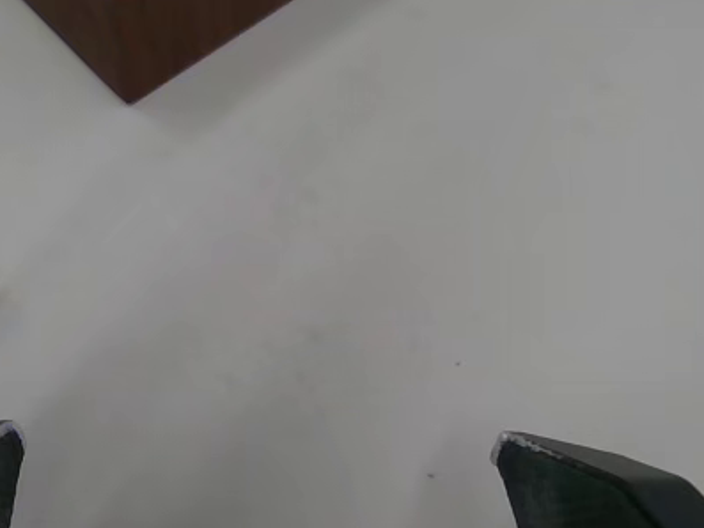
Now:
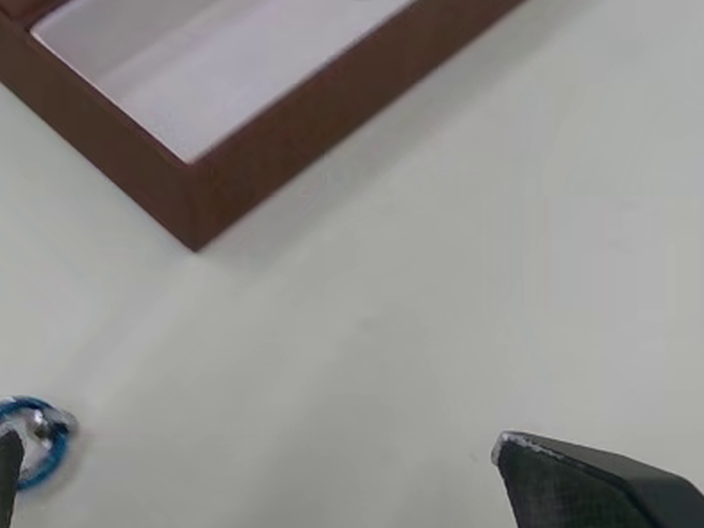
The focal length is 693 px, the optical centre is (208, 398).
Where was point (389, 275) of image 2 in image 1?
[342, 142]
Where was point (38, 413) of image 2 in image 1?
out of view
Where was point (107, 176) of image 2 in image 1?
[33, 8]
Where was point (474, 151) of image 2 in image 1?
[449, 12]
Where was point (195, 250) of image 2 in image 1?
[128, 102]
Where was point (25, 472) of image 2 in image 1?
out of view
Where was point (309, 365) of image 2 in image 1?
[244, 235]
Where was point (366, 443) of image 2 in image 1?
[299, 322]
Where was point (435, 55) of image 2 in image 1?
out of view
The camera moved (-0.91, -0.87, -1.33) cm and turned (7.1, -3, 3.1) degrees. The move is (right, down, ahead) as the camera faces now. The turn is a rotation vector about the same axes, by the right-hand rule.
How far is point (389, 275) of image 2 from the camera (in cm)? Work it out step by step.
In image 1: (342, 142)
Lens distortion: small
Corrected for the turn = (342, 142) rotated by (-7.1, 3, -3.1) degrees = (363, 226)
Shift in y = 226 - 275 = -49 px
Pixels from centre = 226 - 398 = -172 px
Depth = (focal length · move down - pixels from centre · move ahead) / shift = (693 · (-0.87) - (-172) · (-1.33)) / (-49) = (-602.91 - 228.76) / (-49) = -831.67 / (-49) = 17.0 cm
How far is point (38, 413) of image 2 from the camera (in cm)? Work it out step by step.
In image 1: out of view, so can't triangulate
Estimated depth ≈ 14.6 cm
